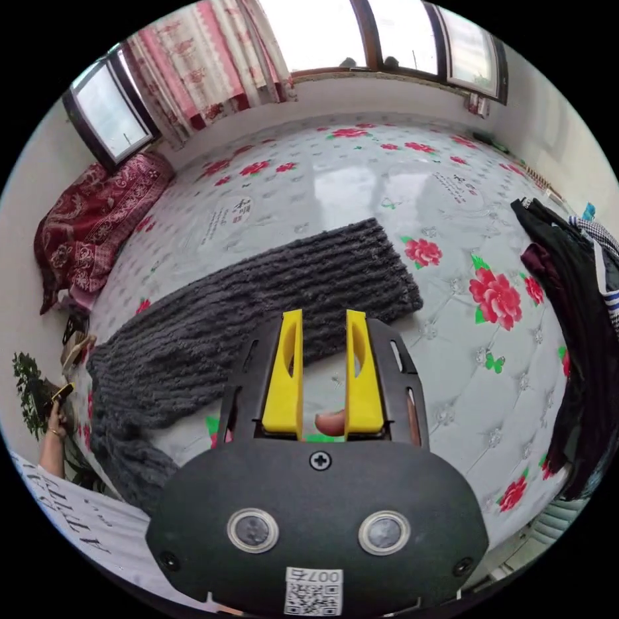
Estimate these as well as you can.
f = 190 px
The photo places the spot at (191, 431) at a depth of 25.0 cm.
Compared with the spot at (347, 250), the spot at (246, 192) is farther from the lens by 21.7 cm.
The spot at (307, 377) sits 25.7 cm from the camera.
